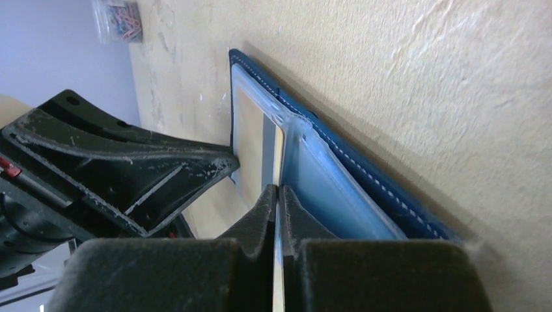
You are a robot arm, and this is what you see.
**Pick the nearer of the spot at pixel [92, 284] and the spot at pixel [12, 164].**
The spot at pixel [92, 284]

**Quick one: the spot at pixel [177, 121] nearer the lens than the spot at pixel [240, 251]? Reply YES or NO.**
NO

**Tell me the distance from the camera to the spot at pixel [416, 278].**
1.2 inches

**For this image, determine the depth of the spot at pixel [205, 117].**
10.3 inches

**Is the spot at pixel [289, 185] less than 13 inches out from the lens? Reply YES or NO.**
YES

